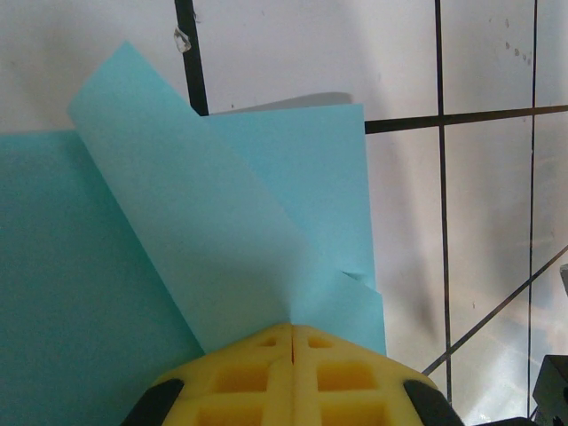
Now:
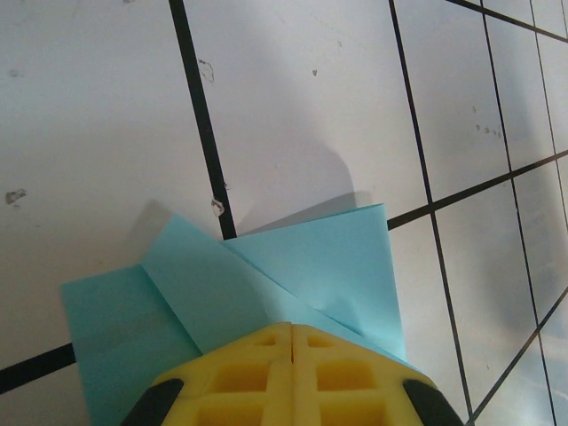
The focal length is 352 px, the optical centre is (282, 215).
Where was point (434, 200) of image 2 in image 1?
[445, 112]
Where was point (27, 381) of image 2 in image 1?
out of view
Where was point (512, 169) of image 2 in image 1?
[535, 106]
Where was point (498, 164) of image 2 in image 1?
[521, 95]
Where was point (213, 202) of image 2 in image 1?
[177, 33]
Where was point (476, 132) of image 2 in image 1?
[504, 50]
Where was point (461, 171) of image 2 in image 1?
[481, 90]
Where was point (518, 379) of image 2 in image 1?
[502, 324]
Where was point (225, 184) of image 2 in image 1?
[195, 14]
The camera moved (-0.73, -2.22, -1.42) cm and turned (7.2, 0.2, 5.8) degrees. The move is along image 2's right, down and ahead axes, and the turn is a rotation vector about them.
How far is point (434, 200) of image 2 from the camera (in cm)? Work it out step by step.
Match in image 1: (445, 112)
Lens distortion: small
Without the rotation = (445, 112) rotated by (-7.2, -0.2, -5.8) degrees = (430, 143)
Parallax in y = 143 - 200 = -57 px
Pixels from centre = 143 - 215 = -72 px
Depth = (focal length * move down - pixels from centre * move ahead) / parallax = (352 * (-2.22) - (-72) * (-1.42)) / (-57) = (-781.44 - 102.24) / (-57) = -883.68 / (-57) = 15.5 cm
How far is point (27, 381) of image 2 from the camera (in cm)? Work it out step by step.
Match in image 1: out of view, so can't triangulate
Depth ~ 6.3 cm
